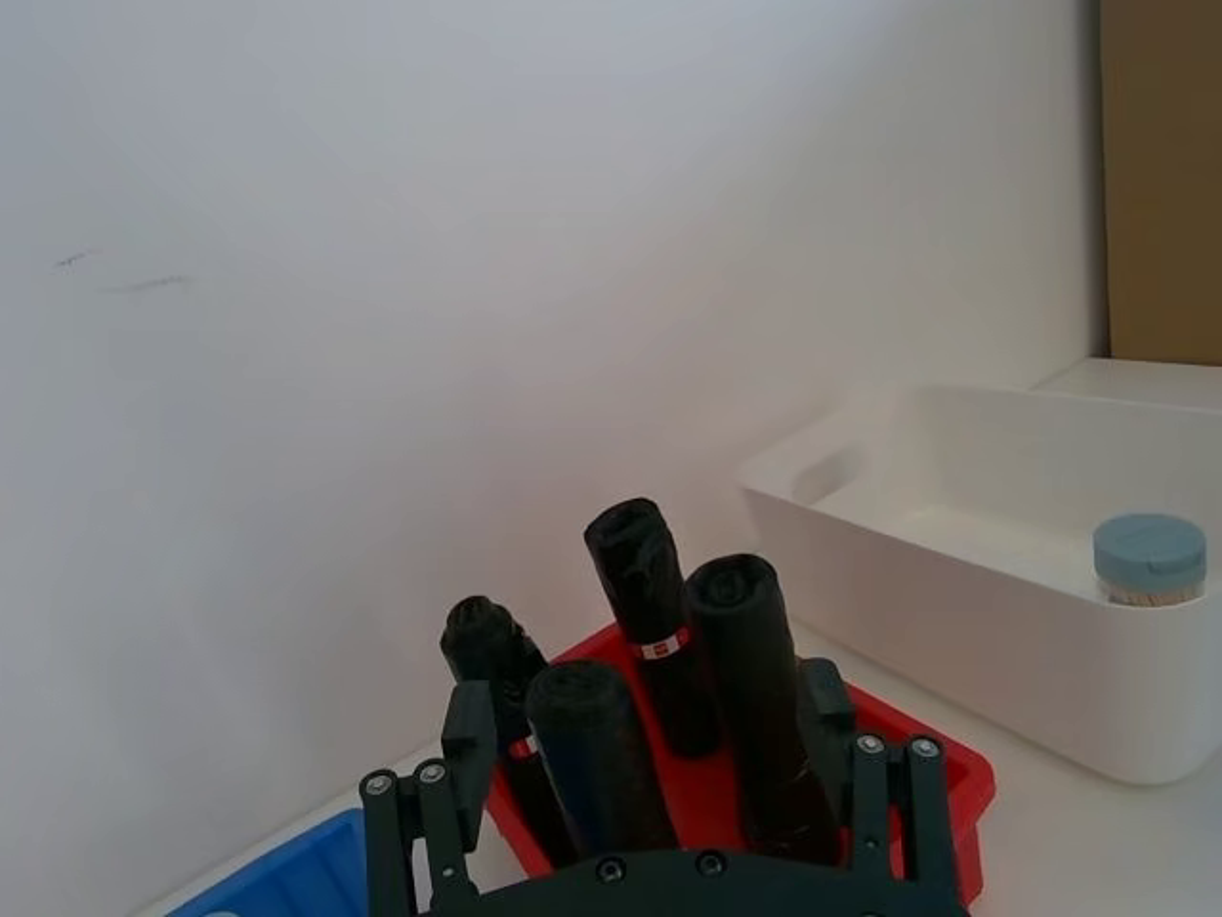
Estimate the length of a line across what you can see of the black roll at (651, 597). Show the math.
Actual size ≈ 15.4 cm
Edges: (616, 507), (711, 751)
Size in pixels = √((711 − 616)² + (751 − 507)²) = 262 px
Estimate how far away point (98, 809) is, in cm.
43.2
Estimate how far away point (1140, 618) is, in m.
0.306
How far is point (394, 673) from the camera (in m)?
0.511
